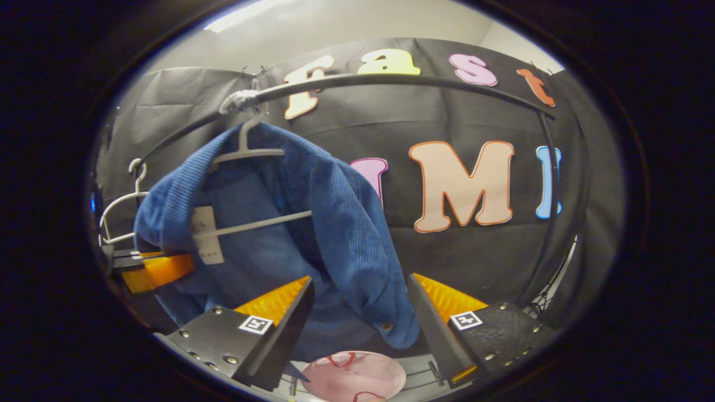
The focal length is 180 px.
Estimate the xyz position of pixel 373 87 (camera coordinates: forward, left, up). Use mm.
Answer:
(497, -49, 461)

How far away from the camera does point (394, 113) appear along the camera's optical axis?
489mm

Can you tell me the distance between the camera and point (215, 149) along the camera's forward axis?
0.132 metres

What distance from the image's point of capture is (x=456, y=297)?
88 mm

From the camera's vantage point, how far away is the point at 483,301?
1.567 ft

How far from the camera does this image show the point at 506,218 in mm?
435

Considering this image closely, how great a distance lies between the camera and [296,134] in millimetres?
584

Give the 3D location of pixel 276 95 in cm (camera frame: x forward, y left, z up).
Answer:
(14.6, 9.2, 13.7)

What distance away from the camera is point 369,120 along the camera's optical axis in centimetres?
51.3

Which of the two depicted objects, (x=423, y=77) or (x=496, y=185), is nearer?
(x=423, y=77)

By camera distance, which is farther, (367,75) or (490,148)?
(490,148)

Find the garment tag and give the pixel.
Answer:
[206,235]

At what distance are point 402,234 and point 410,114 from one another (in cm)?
42.7

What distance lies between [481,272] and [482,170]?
1.282 ft

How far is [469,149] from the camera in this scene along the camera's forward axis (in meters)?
0.440

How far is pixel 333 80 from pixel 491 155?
1.664 feet

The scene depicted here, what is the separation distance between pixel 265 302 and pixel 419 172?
1.660ft
